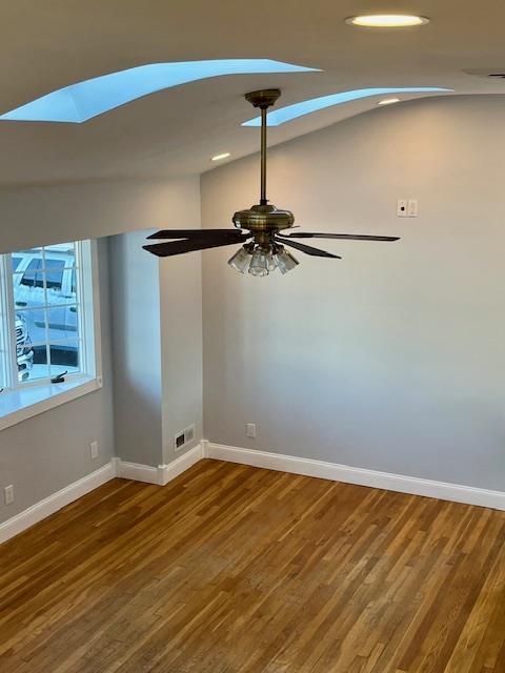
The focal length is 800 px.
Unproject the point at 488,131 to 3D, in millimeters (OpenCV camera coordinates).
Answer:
(1496, -1296, 5051)

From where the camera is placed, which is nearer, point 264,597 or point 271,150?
point 264,597

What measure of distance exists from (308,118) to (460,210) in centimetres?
122

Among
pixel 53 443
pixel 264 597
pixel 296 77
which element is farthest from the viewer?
pixel 53 443

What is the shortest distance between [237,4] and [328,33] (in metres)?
0.44

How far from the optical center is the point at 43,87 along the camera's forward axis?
243 centimetres

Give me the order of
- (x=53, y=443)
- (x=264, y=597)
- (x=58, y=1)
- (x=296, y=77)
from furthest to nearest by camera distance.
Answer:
1. (x=53, y=443)
2. (x=264, y=597)
3. (x=296, y=77)
4. (x=58, y=1)

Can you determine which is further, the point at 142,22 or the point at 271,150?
the point at 271,150

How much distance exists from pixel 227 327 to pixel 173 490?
4.24 ft

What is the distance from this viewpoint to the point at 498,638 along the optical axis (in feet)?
13.4

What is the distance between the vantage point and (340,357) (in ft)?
19.0

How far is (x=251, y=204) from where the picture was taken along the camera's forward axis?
5820mm

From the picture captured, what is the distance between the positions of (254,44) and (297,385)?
400cm

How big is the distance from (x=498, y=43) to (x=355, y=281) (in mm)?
3488

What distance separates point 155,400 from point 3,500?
1.31 m

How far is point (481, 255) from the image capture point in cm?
522

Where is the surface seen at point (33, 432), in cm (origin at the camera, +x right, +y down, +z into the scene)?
(-143, 63, 520)

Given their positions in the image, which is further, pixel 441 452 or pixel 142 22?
pixel 441 452

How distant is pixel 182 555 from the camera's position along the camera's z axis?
4930mm

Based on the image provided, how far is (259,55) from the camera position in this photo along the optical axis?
239 cm

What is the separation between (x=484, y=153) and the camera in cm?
509

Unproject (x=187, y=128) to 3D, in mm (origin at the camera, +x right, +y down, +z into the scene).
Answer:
(-316, -1015, 3896)

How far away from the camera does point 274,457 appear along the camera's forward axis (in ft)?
20.3
